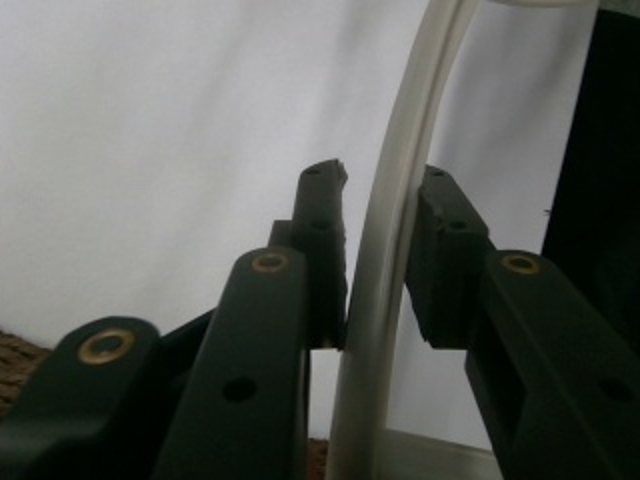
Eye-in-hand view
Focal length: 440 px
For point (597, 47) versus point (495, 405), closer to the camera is point (495, 405).
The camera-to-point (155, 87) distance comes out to two hundred twenty-seven millimetres.
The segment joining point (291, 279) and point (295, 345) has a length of seventeen millimetres.
